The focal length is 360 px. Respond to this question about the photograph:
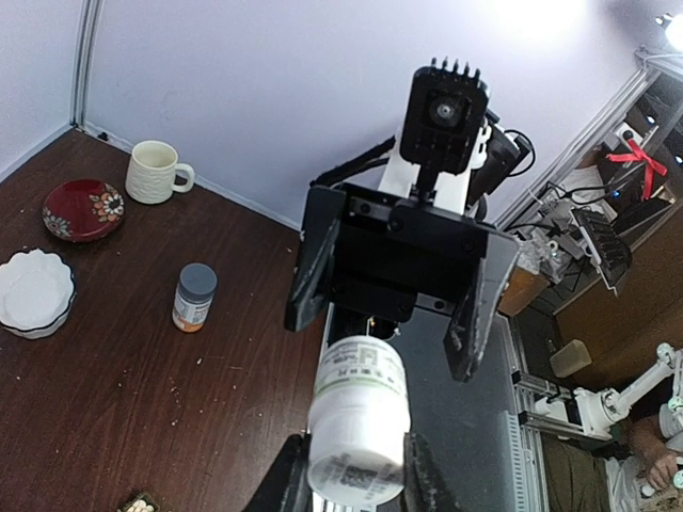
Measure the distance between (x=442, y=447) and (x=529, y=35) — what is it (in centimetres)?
76.2

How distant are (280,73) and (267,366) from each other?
0.52 metres

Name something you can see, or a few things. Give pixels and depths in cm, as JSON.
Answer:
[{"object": "red dish", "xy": [84, 208], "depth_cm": 52.0}]

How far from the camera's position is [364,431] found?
0.261ft

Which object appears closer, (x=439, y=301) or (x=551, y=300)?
(x=439, y=301)

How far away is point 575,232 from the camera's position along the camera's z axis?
2.391 ft

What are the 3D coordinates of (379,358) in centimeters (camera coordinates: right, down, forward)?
(0.9, 2.9, 10.9)

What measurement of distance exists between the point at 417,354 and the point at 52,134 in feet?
3.10

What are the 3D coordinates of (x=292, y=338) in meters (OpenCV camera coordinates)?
(-0.099, 0.122, 0.593)

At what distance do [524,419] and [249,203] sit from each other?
0.81m

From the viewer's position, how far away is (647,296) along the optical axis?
2027 millimetres

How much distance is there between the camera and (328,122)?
2.171ft

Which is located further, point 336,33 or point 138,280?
point 336,33

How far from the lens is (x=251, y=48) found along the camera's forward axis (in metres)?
0.57

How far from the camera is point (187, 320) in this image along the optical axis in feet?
1.57

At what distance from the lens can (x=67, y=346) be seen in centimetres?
38.6

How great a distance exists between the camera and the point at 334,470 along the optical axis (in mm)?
77

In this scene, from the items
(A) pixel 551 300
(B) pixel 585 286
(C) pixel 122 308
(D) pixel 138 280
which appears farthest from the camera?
(A) pixel 551 300
